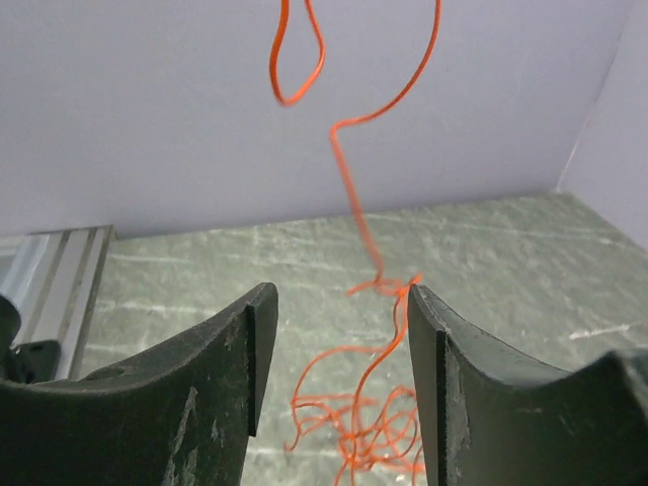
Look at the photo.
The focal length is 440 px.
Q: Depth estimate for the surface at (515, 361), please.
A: about 7.6 cm
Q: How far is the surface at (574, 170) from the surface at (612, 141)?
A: about 8.5 cm
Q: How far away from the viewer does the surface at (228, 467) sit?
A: about 9.6 cm
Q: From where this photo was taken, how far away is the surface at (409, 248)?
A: about 57.3 cm
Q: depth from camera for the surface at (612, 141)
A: about 62.6 cm
